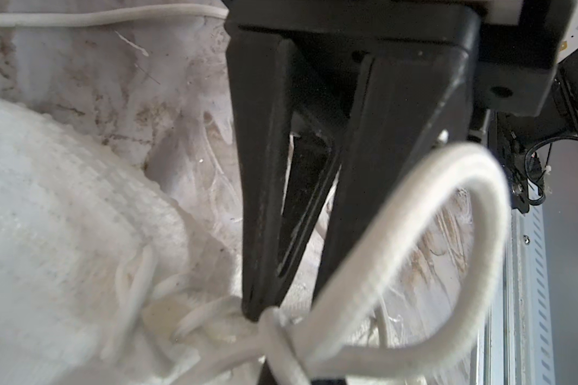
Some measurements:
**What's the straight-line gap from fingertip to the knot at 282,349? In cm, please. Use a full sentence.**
Measured from the fingertips, the knot at 282,349 is 2 cm away.

